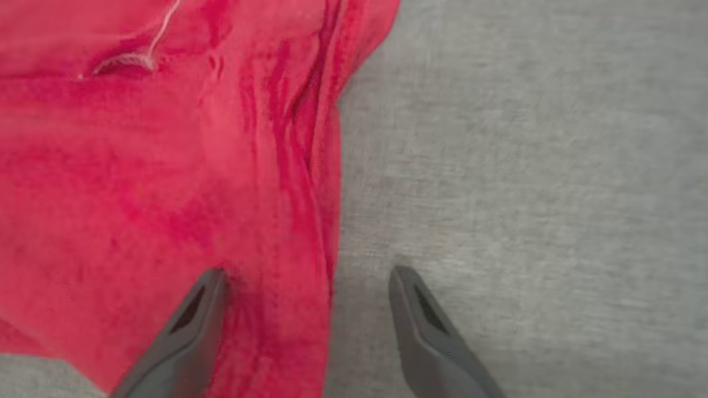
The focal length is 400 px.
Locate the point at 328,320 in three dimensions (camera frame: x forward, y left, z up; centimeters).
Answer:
(10.6, 0.7, -3.2)

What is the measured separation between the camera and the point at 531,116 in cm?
12.5

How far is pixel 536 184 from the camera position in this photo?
0.390 feet

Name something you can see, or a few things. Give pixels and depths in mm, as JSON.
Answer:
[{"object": "red hem", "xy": [282, 340], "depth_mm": 103}]

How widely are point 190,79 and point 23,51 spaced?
0.215 ft

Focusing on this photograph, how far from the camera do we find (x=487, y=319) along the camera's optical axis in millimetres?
109

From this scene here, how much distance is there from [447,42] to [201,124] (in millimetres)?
81

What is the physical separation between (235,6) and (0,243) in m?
0.107

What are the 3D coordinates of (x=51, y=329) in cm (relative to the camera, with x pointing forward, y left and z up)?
(10.5, 8.9, -3.9)

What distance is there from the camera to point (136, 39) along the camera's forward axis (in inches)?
4.84

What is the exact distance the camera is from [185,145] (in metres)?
0.116

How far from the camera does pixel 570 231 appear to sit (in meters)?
0.115

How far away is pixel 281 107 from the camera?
0.379 ft

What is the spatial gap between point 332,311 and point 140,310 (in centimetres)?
5.5

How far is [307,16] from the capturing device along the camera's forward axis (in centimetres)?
12.0
